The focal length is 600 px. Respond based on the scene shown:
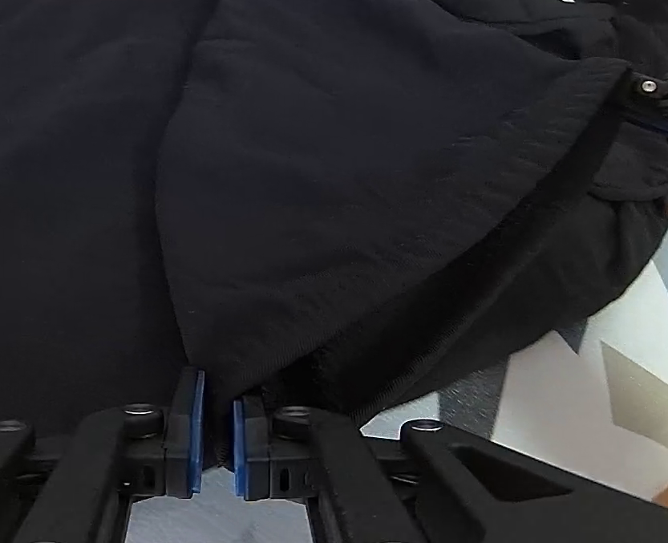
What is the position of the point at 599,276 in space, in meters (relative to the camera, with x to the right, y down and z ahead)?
(0.158, 0.004, 0.328)

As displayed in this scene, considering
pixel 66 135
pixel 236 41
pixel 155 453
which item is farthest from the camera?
pixel 236 41

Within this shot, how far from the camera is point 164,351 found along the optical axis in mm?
189

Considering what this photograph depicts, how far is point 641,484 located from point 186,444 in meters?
0.26

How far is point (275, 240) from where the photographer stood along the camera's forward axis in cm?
19.8

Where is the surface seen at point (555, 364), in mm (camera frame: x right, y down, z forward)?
(112, 46, 282)

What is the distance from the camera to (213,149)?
0.22 meters

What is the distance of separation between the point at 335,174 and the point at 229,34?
106mm

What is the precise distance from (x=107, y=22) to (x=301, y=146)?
12.7cm

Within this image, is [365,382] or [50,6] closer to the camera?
[365,382]

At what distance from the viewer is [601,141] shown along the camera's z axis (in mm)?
218

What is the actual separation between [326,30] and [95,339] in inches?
7.30

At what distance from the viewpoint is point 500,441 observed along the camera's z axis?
23.9cm

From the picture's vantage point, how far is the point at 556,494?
3.11 inches

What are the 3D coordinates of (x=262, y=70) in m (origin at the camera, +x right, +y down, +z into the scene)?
(-0.029, -0.087, 0.249)

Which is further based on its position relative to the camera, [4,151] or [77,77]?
[77,77]

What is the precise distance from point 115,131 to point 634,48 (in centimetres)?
58.4

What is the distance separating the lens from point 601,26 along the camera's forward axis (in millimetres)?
528

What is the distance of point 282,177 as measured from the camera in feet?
0.71

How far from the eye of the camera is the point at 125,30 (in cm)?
26.4

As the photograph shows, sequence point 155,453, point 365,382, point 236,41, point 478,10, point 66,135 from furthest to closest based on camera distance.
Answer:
point 478,10
point 236,41
point 66,135
point 365,382
point 155,453

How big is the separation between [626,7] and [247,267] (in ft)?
2.79
